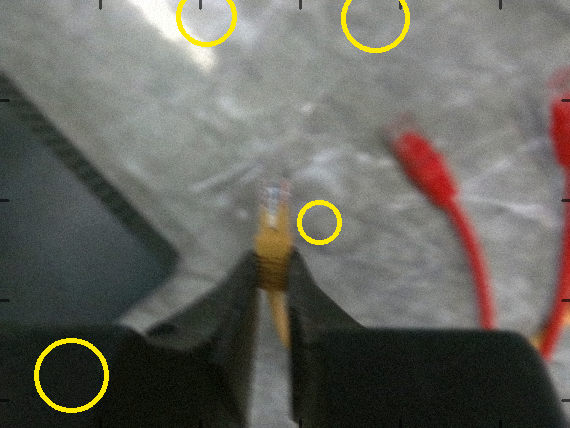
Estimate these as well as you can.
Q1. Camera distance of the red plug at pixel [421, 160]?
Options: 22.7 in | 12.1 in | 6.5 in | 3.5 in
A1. 6.5 in

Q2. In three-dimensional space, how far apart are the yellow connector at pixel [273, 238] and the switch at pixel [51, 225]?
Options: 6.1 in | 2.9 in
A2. 2.9 in

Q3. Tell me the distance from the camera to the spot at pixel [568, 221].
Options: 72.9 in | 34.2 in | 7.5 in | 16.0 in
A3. 7.5 in

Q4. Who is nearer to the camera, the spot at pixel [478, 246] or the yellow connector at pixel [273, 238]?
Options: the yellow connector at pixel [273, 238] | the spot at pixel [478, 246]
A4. the yellow connector at pixel [273, 238]

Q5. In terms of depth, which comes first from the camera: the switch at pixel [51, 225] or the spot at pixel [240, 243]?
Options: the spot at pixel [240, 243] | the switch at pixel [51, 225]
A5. the switch at pixel [51, 225]

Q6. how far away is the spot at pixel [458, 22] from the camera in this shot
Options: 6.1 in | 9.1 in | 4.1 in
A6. 6.1 in

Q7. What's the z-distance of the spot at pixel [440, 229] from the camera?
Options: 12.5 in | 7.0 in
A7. 7.0 in

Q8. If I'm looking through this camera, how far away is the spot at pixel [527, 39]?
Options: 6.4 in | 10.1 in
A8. 6.4 in

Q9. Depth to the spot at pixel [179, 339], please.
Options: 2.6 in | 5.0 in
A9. 2.6 in

